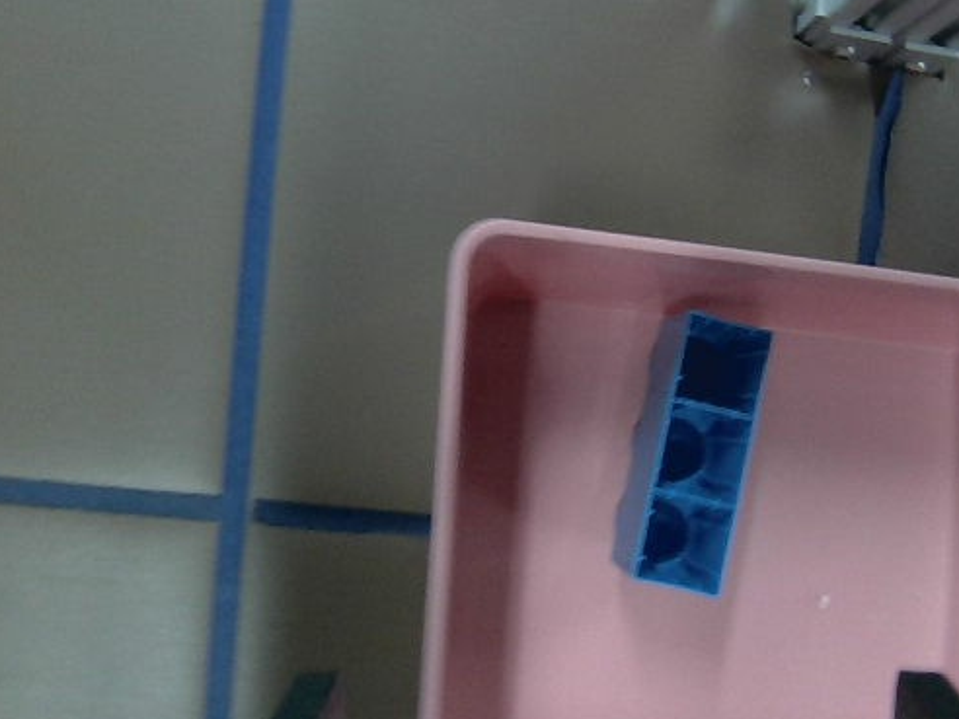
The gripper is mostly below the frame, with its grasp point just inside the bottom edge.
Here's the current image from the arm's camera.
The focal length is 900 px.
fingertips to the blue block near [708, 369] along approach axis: 178 millimetres
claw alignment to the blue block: right: 43 millimetres; up: 35 millimetres
